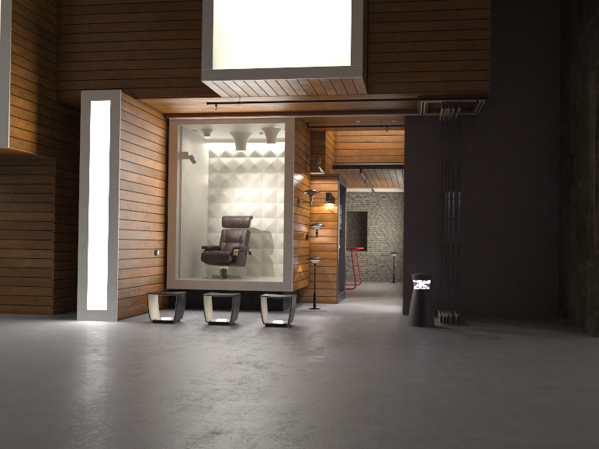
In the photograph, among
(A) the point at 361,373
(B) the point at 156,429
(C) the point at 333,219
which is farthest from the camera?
(C) the point at 333,219

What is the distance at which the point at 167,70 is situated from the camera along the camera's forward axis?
9.63 meters

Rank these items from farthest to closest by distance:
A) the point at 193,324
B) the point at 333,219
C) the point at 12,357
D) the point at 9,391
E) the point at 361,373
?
the point at 333,219 → the point at 193,324 → the point at 12,357 → the point at 361,373 → the point at 9,391

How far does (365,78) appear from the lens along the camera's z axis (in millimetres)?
8963

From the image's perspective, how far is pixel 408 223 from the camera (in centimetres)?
1042

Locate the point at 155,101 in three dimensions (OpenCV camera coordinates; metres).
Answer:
(-2.06, -1.75, 9.88)

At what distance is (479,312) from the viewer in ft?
33.5

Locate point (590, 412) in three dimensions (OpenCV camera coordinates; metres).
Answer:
(1.86, 1.21, 4.36)

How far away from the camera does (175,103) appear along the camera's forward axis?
997 cm

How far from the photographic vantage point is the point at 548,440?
3.72 m

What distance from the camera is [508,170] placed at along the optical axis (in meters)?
10.2

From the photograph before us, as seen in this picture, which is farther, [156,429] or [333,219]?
[333,219]

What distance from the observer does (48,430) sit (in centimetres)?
383

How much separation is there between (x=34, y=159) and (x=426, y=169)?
5.74 metres

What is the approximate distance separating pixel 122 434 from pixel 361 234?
17.3 metres

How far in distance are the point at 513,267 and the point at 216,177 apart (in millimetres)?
5464

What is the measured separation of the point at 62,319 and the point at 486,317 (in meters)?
6.00

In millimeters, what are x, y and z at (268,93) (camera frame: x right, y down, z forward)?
(-409, -1752, 9209)

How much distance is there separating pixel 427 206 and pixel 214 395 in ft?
20.8

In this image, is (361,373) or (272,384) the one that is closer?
(272,384)

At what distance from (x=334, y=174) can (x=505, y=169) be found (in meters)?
3.17

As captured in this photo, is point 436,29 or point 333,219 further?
point 333,219

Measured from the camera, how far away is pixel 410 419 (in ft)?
13.6
